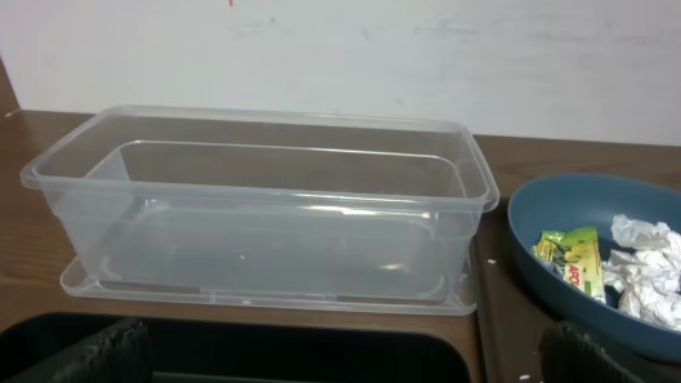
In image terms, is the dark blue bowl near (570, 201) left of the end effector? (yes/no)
No.
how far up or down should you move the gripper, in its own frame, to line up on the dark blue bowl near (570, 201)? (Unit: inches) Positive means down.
4.4
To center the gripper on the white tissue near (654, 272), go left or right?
right
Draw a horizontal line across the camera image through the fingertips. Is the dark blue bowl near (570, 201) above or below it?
Above.
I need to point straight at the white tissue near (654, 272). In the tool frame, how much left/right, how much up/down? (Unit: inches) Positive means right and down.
9.0, 4.5
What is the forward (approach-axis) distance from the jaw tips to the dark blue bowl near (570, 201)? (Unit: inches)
11.6
